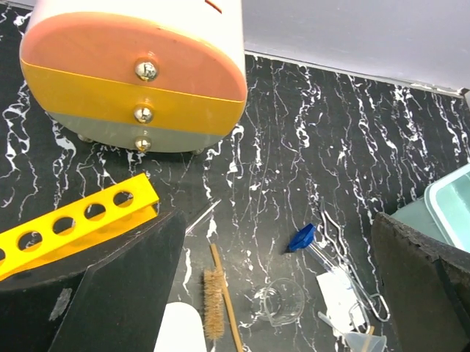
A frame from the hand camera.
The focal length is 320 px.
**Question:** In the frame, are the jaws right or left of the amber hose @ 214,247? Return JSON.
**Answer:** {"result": "right"}

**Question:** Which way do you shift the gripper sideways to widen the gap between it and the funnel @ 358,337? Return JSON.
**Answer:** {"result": "left"}

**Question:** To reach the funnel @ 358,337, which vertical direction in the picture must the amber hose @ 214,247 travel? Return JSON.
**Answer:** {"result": "down"}

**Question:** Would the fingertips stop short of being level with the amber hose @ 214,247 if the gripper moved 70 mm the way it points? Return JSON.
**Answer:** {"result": true}

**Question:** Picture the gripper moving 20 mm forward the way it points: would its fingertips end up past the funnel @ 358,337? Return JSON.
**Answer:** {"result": false}

